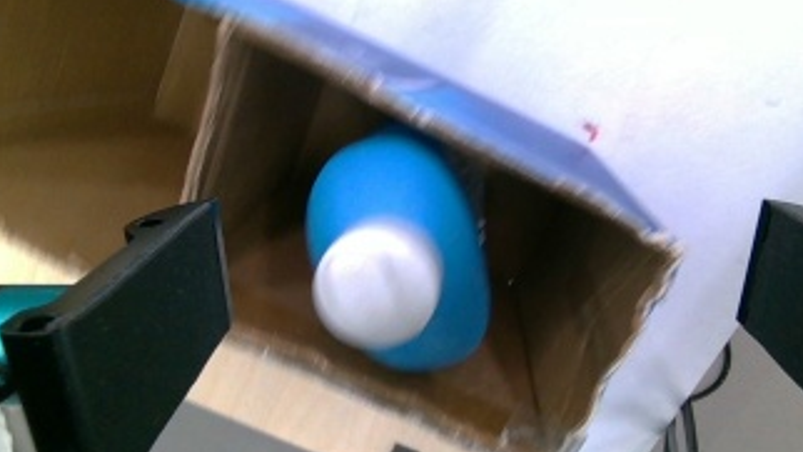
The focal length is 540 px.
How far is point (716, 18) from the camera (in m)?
0.294
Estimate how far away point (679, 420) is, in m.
0.372
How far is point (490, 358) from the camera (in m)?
0.240
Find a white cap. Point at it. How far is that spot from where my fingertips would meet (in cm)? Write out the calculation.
Where the fingertips would meet: at (485, 238), depth ≈ 11.2 cm
White cap: at (377, 283), depth ≈ 13.2 cm
Ahead = object depth − fingertip depth = 13.2 − 11.2 = 2.0 cm
Right of the fingertips ≈ -2.4 cm
Down from the fingertips ≈ 1.2 cm
Distance = √(ahead² + right² + down²) = √(2.0² + (-2.4)² + 1.2²) = 3.3 cm
